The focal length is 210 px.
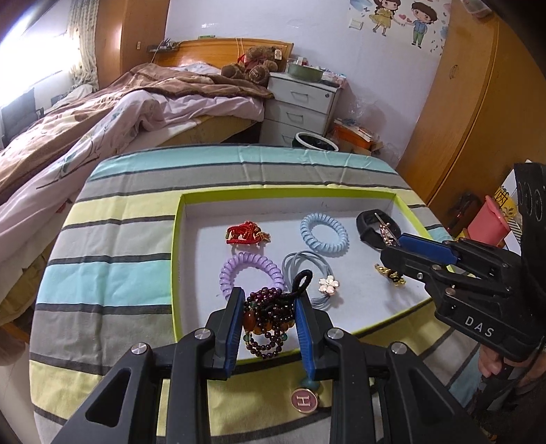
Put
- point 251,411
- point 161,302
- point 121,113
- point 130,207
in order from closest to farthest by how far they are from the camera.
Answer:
point 251,411
point 161,302
point 130,207
point 121,113

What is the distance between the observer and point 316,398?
9.9 centimetres

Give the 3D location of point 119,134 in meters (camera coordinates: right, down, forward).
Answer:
(-0.431, -0.258, 0.453)

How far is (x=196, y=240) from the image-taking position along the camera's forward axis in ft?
0.626

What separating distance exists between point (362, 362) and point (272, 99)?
132.1cm

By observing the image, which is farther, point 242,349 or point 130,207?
point 130,207

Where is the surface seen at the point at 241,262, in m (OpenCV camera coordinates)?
(-0.027, 0.034, 0.177)

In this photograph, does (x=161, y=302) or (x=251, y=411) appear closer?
(x=251, y=411)

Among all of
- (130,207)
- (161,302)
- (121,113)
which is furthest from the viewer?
(121,113)

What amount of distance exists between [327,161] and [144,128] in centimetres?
62.6

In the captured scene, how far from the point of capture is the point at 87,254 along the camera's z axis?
0.149m

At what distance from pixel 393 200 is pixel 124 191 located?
0.367m

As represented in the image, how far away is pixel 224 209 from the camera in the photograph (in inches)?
8.40

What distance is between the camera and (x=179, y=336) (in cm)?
10.3

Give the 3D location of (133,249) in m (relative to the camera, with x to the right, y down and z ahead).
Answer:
(-0.132, 0.023, 0.170)

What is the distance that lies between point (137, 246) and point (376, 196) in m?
0.290

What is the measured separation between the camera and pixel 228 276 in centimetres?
16.2

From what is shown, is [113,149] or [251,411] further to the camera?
[113,149]

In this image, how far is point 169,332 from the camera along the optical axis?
0.126m

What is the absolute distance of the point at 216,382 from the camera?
0.108 meters

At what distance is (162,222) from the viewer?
20.0cm

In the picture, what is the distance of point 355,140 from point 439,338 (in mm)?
1400

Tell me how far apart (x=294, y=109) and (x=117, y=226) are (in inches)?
46.70
